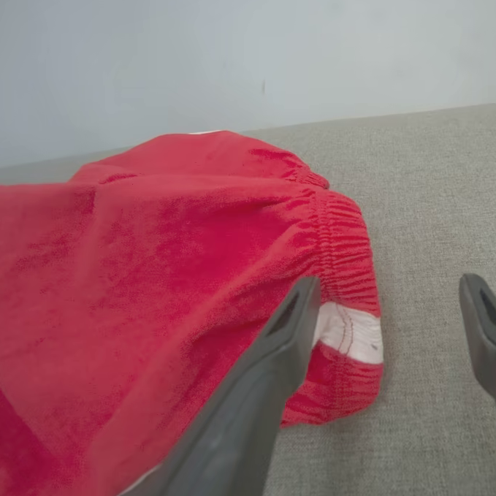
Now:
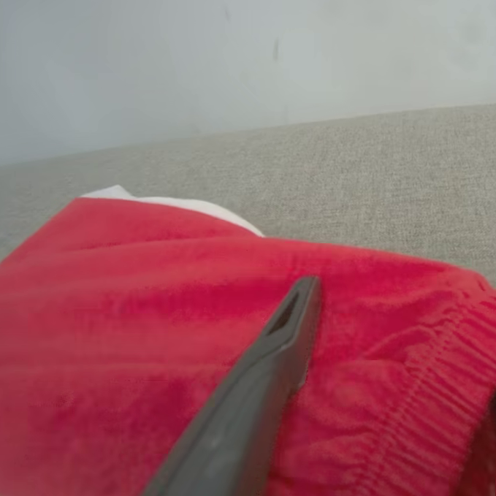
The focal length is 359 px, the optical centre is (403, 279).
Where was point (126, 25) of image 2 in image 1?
[186, 78]
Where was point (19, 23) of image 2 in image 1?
[112, 74]
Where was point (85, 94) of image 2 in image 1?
[152, 122]
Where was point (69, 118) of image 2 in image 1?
[137, 138]
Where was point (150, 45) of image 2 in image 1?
[201, 91]
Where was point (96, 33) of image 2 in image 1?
[166, 83]
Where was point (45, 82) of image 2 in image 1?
[125, 113]
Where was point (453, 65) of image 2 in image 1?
[399, 103]
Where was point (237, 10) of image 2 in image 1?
[260, 70]
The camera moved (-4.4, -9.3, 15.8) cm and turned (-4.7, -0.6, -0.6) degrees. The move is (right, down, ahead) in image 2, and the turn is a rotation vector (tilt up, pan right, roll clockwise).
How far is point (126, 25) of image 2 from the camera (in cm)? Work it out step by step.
In image 1: (186, 78)
Lens distortion: too large to triangulate
Depth by eye ≈ 30.6 cm
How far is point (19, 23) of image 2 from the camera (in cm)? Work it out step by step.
In image 1: (112, 74)
Lens distortion: too large to triangulate
Depth by eye ≈ 29.9 cm
